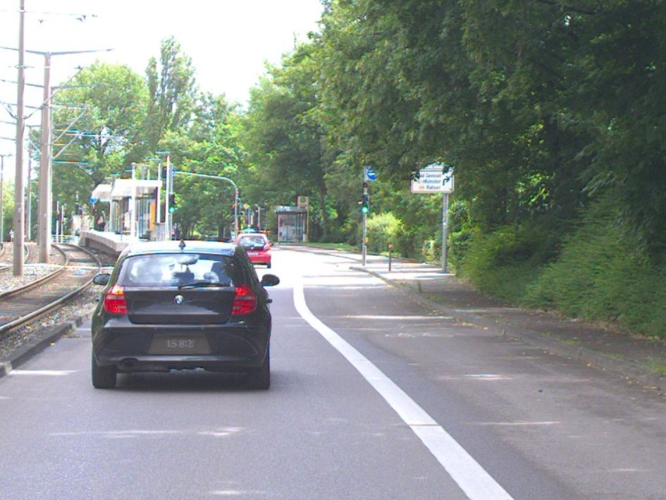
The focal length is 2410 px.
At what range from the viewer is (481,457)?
1641 centimetres

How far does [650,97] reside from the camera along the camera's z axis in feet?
115

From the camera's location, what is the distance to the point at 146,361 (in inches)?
868

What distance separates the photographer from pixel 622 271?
3929cm

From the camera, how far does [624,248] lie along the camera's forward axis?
39.9 m

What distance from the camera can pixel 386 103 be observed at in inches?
1850

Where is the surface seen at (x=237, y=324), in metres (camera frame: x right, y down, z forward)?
(-0.86, 0.67, 21.92)

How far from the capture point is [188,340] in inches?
870

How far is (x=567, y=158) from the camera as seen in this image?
5606 centimetres

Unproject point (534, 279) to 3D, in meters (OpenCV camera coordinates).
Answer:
(4.17, 0.62, 50.15)

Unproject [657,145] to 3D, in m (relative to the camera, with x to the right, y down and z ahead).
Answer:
(4.78, -1.53, 35.70)

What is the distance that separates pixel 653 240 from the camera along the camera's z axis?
129 ft
